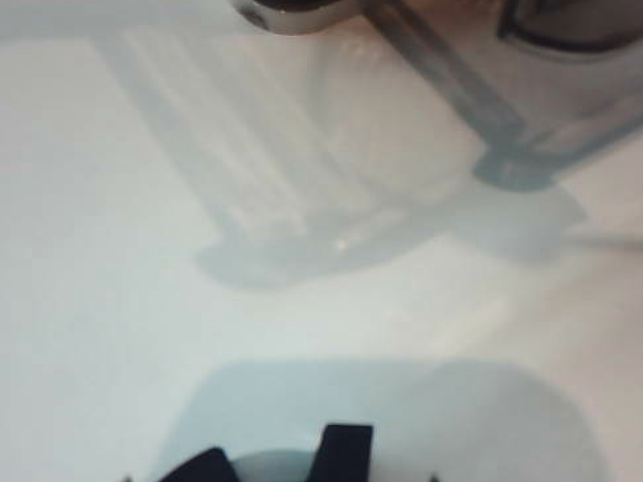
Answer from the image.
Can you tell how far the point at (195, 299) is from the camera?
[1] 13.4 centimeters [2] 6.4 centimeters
1

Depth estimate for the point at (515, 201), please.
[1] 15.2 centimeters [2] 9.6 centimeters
1

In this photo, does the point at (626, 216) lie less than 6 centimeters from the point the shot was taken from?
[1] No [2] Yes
1

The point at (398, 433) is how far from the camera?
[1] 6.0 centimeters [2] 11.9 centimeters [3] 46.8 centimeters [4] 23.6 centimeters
2

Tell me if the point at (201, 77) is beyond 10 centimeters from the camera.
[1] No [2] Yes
2

